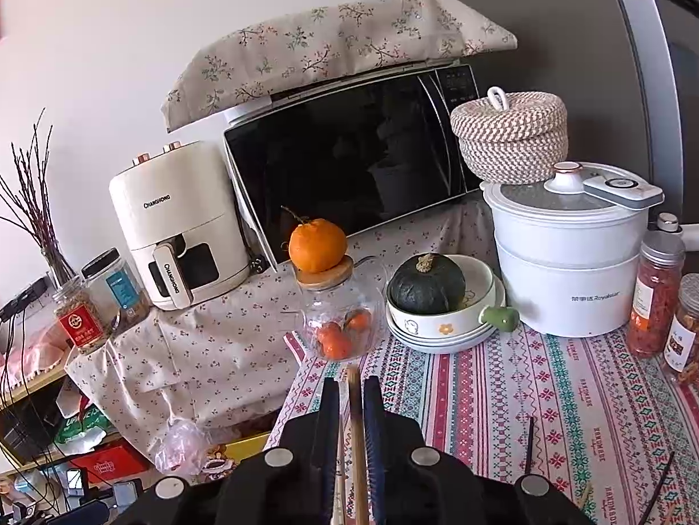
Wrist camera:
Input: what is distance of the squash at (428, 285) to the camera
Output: around 43.8 cm
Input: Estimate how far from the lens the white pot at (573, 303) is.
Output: around 35.7 cm
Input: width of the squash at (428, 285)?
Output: around 10.2 cm
